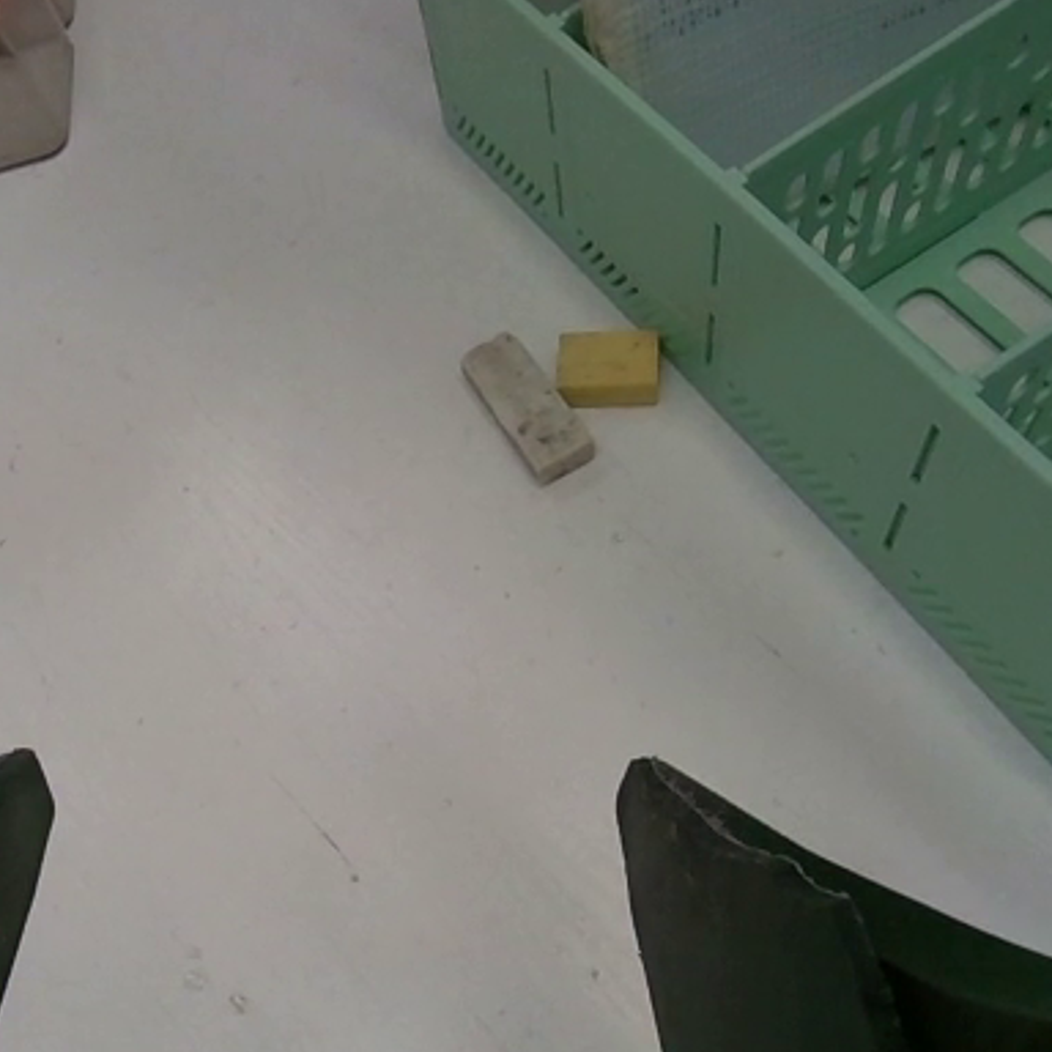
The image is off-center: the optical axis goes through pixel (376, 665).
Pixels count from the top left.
- camera frame is x right, y forward, z up. where is the speckled whitish eraser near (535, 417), in cm?
= (5.1, 34.4, 7.9)
